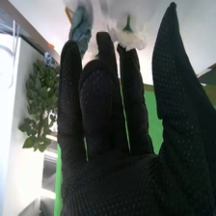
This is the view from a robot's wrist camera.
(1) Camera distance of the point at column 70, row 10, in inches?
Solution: 5.6
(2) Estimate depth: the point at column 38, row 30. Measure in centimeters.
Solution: 18.0
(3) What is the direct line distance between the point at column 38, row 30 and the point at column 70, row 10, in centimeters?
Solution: 7.8
